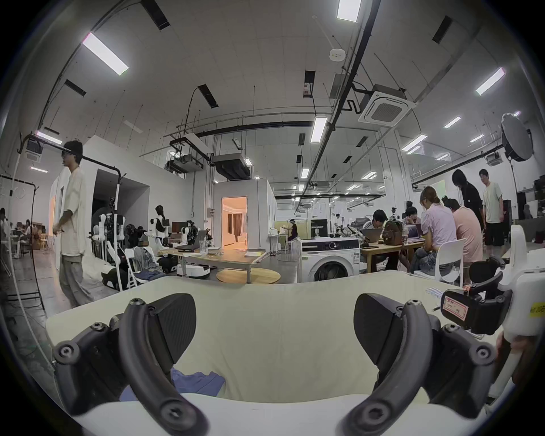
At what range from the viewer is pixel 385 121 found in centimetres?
265.3

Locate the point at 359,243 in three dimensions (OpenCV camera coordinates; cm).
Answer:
(84.2, 24.7, 141.6)

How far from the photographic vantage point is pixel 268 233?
21.316 ft

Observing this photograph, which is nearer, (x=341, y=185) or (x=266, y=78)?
(x=266, y=78)

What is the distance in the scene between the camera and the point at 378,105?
87.33 inches

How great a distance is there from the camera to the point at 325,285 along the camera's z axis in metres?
1.004

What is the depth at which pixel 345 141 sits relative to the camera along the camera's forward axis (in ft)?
22.645

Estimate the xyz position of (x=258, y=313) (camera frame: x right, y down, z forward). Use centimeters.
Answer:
(-6.8, 43.7, 66.4)

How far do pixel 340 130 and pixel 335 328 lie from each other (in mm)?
7538

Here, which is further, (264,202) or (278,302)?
(264,202)

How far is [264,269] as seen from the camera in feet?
7.168

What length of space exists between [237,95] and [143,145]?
4.651 m

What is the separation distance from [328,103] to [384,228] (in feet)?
16.711

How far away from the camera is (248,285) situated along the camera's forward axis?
3.605ft

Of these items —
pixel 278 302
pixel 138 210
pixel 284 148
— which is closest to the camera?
pixel 278 302

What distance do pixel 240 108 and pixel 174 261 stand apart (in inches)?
206.03

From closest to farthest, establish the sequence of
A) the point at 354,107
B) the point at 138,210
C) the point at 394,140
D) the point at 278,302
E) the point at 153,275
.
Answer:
the point at 278,302
the point at 153,275
the point at 354,107
the point at 138,210
the point at 394,140

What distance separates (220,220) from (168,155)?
3.366 m

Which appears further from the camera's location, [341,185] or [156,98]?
[341,185]

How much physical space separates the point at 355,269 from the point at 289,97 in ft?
17.712

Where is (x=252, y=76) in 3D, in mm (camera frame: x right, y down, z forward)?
(-580, -4071, 3420)

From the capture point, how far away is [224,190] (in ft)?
21.500

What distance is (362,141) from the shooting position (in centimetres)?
672.5
